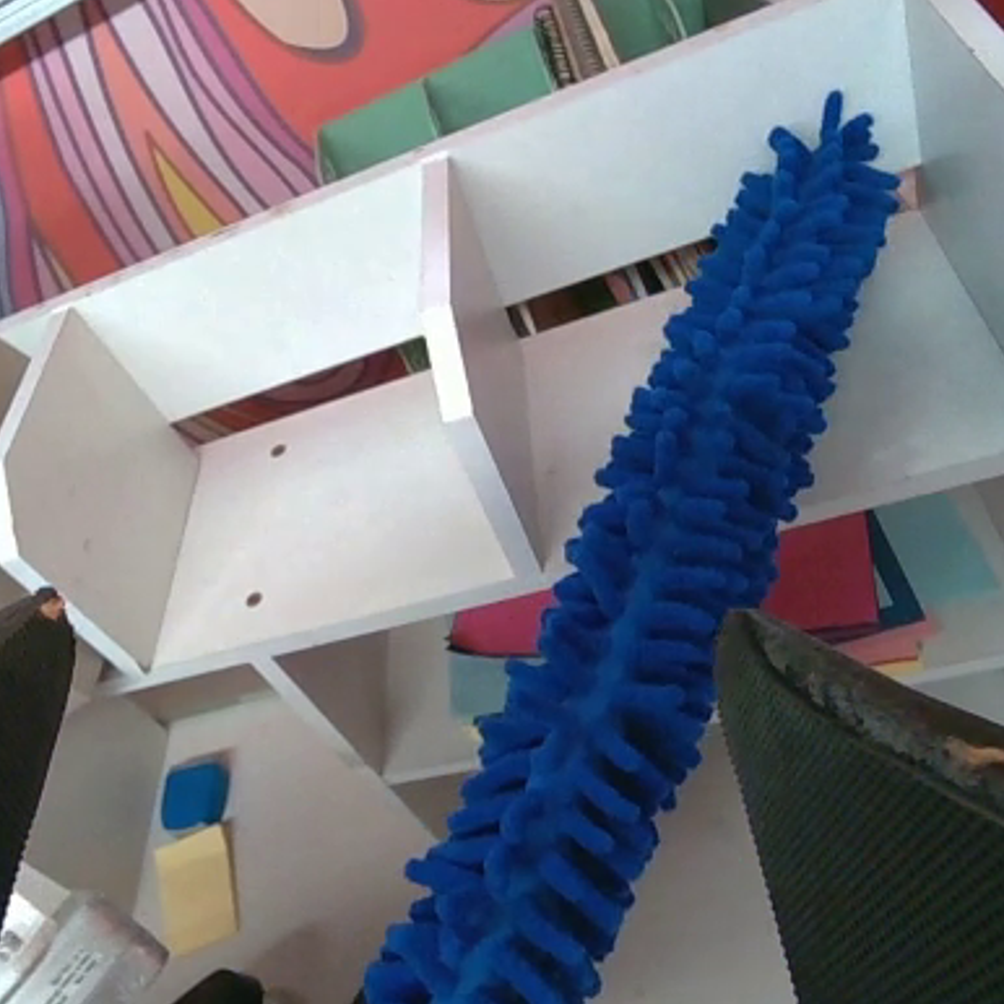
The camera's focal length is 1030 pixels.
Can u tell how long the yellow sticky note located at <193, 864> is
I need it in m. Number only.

0.073

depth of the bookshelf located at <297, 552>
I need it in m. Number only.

0.472

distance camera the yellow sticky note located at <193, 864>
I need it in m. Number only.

0.684

